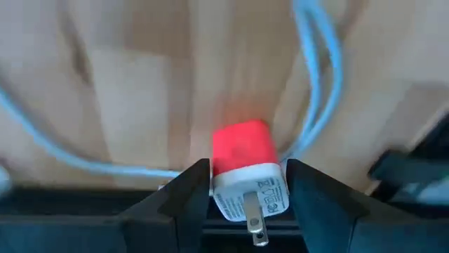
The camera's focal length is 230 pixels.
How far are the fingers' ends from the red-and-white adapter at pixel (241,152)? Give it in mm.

10 mm

